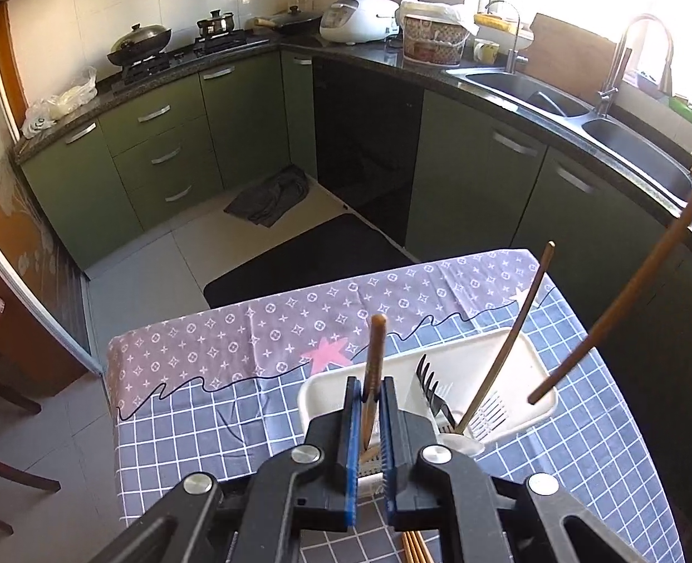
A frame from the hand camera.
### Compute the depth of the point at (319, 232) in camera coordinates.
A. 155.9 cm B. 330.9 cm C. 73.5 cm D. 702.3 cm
A. 155.9 cm

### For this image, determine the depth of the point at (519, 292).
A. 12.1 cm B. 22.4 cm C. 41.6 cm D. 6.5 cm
C. 41.6 cm

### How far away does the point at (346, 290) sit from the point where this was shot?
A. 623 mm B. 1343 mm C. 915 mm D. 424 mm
D. 424 mm

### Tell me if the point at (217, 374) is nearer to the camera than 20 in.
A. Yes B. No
A. Yes

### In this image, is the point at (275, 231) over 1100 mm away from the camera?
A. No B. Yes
B. Yes

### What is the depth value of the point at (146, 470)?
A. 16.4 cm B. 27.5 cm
B. 27.5 cm

